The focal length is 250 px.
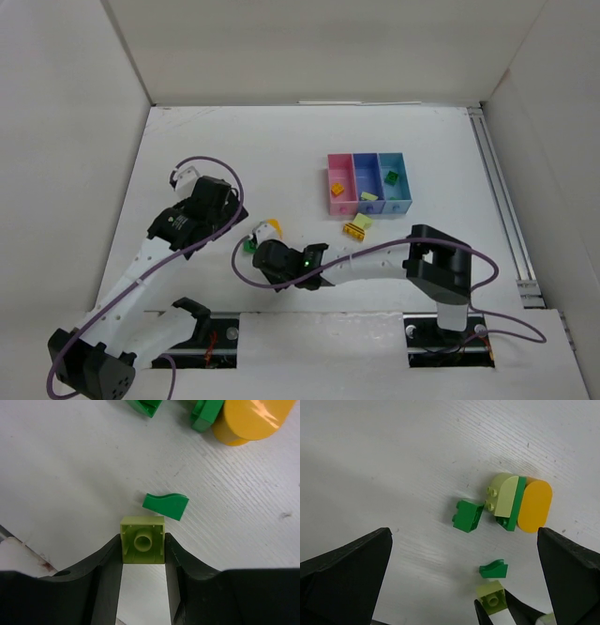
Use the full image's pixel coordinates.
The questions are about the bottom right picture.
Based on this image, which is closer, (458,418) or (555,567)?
(555,567)

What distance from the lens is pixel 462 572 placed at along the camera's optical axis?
31.8cm

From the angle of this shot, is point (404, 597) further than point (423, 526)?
Yes

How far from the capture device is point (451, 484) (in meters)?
0.28

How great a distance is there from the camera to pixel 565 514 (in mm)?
324

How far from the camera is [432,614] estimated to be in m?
0.33

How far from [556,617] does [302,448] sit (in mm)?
260

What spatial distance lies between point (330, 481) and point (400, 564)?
0.387 feet

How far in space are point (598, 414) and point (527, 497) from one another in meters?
0.15

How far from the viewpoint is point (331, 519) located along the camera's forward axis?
271 millimetres

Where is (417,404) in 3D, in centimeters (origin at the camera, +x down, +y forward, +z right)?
(-11.1, 25.5, -3.4)

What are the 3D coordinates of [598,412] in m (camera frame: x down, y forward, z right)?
(-0.127, 0.293, 0.189)

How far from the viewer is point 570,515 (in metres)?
0.33

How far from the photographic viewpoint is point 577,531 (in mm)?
335

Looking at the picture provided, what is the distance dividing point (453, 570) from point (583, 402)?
26.5 cm

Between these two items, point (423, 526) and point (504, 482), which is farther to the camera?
point (423, 526)

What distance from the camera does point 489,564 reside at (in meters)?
0.32
